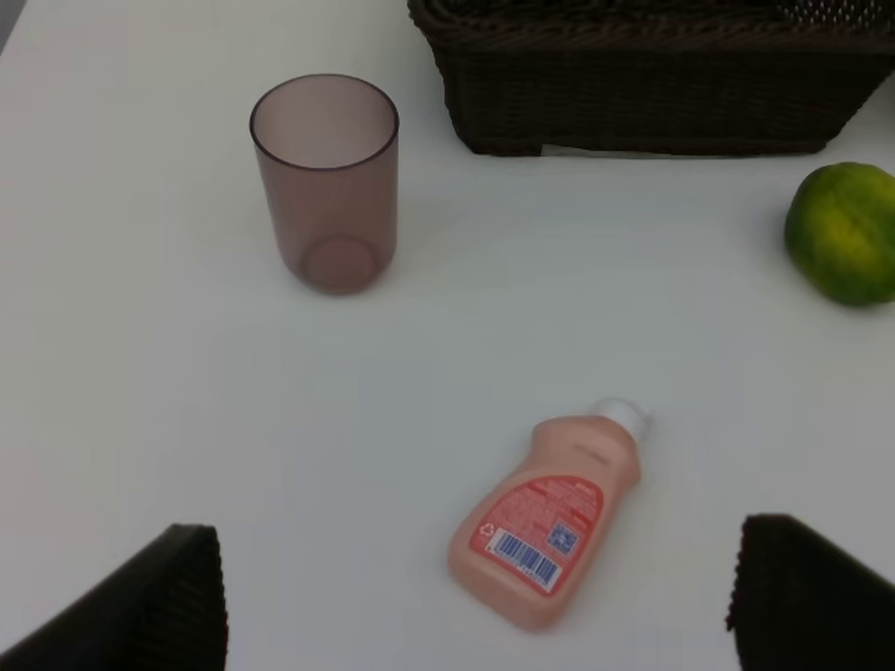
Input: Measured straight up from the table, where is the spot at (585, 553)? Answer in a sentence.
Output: The spot at (585, 553) is 2.7 centimeters above the table.
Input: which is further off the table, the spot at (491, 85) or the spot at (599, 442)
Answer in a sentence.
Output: The one that's higher is the spot at (491, 85).
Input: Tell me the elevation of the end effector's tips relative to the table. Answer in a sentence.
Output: To bring its tips level with the table, the hand must descend 25.1 centimeters.
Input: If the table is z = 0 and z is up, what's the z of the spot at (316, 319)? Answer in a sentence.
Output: Measured up from the table, the spot at (316, 319) is at 0.0 centimeters.
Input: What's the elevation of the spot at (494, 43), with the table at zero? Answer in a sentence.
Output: Measured up from the table, the spot at (494, 43) is at 9.5 centimeters.
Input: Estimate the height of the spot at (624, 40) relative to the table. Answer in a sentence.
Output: The spot at (624, 40) is 9.9 centimeters above the table.
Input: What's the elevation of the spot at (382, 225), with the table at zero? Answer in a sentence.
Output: Relative to the table, the height of the spot at (382, 225) is 4.4 centimeters.
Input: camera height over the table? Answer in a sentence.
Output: The camera is 36.9 centimeters above the table.
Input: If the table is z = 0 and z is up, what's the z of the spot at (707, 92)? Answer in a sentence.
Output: Relative to the table, the height of the spot at (707, 92) is 6.0 centimeters.
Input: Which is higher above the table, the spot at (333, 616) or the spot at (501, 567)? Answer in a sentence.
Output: Of the spot at (333, 616) and the spot at (501, 567), the spot at (501, 567) is higher.
